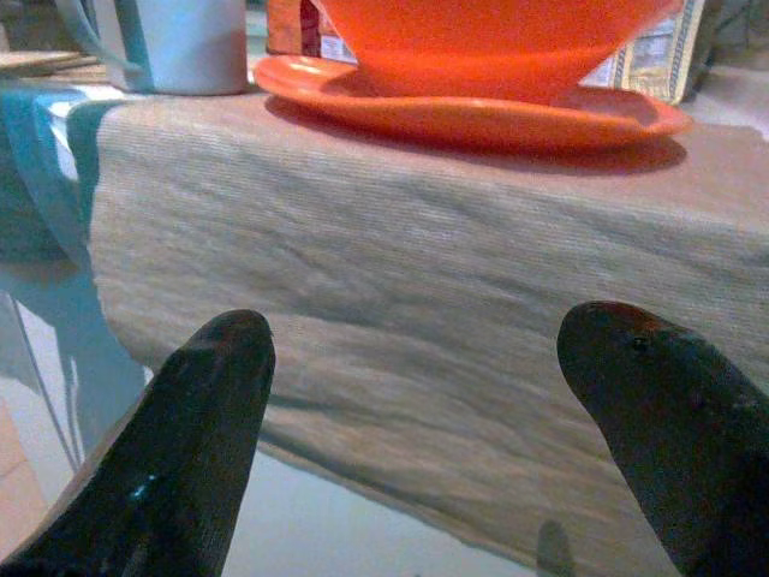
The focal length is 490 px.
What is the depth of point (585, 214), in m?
0.14
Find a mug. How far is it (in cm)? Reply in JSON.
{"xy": [170, 47], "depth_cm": 24.8}
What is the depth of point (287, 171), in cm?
17.9
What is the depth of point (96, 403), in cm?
36.8
